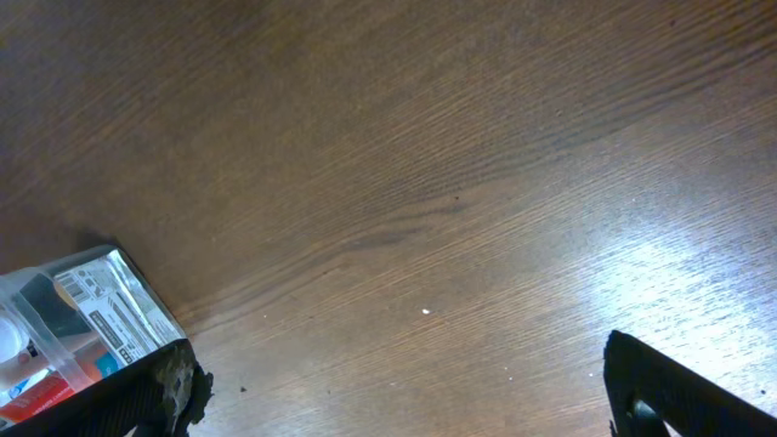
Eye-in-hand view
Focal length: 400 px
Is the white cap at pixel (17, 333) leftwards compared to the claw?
Yes.

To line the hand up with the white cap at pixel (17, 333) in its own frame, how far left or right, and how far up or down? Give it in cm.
Left: 22.0 centimetres; down: 8.8 centimetres.

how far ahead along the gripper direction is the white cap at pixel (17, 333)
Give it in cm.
Roughly 11.0 centimetres.

